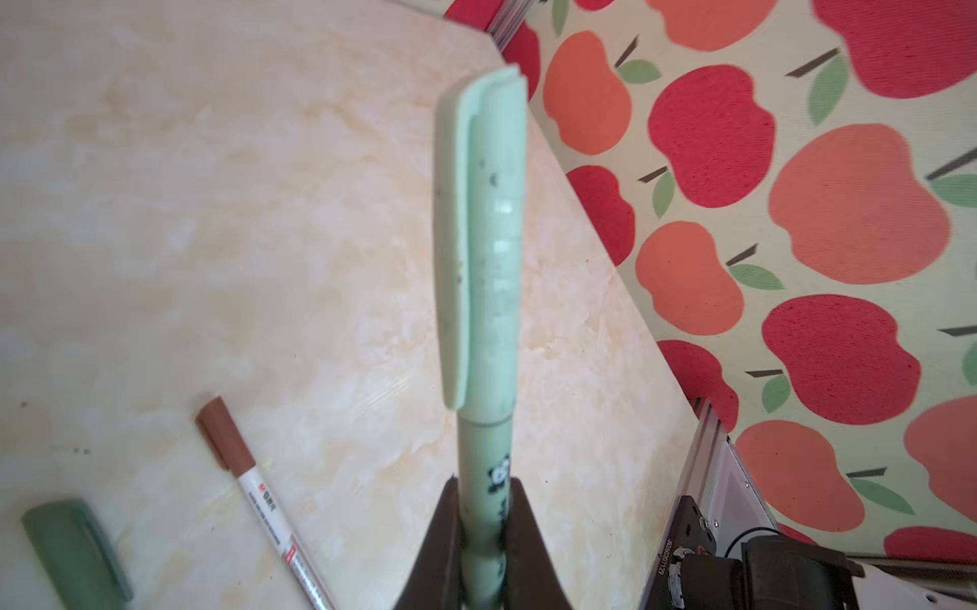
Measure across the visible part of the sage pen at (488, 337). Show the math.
True size ≈ 1.5 cm
Edges: (439, 336), (518, 338)
Size in pixels = √((518 - 439)² + (338 - 336)²) = 79 px
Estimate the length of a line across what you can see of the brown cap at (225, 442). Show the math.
True size ≈ 4.1 cm
Edges: (205, 405), (242, 473)
Size in pixels = √((242 - 205)² + (473 - 405)²) = 77 px
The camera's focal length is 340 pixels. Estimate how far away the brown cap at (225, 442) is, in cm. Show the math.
Distance = focal length · true size / size in pixels = 340 · 4.1 / 77 = 18.1 cm
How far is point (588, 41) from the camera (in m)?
0.562
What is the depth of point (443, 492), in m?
0.085
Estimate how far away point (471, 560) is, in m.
0.074
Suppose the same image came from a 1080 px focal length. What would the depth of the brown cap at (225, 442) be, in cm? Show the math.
Distance = focal length · true size / size in pixels = 1080 · 4.1 / 77 = 57.5 cm
